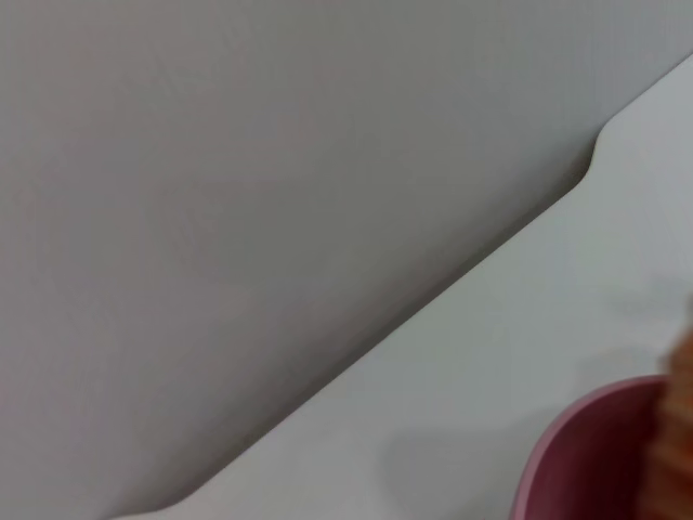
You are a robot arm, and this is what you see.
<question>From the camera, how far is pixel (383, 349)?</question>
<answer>~399 millimetres</answer>
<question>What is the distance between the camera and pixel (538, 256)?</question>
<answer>~407 millimetres</answer>
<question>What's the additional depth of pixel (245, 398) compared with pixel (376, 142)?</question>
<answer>~57 millimetres</answer>
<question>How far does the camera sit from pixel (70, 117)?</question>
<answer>~240 millimetres</answer>
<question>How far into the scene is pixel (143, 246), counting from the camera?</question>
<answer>~290 millimetres</answer>
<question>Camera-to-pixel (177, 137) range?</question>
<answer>~269 millimetres</answer>
